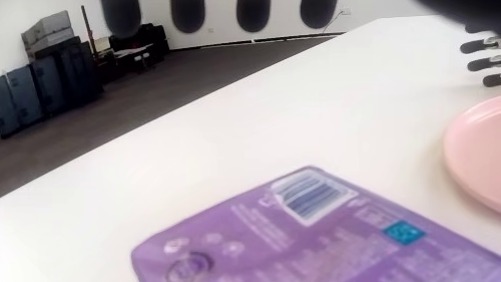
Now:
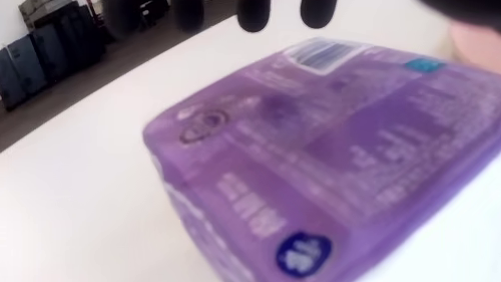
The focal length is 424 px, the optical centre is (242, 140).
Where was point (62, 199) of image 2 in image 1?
[50, 271]
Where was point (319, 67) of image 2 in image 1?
[303, 214]
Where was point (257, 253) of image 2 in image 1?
out of view
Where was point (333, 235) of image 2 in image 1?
out of view
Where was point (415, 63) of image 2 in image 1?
[395, 229]
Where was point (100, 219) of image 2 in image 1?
out of view
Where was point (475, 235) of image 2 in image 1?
out of view
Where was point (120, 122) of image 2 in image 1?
[111, 195]
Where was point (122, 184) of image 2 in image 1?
[109, 267]
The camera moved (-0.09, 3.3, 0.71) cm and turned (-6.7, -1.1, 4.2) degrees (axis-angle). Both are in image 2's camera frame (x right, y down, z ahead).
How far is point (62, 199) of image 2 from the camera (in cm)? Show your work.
Match in image 1: (50, 271)
Lens distortion: too large to triangulate
Depth: about 29.0 cm
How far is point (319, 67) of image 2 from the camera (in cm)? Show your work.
Match in image 1: (303, 214)
Lens distortion: small
Without the rotation = (303, 214) rotated by (6.7, 1.1, -4.2) degrees = (314, 159)
Shift in y = 159 - 67 = 92 px
Pixels from centre = 159 - 140 = 19 px
Depth = (focal length * move down - pixels from centre * move ahead) / shift = (424 * 3.3 - 19 * 0.71) / 92 = (1399.2 - 13.49) / 92 = 1385.71 / 92 = 15.1 cm
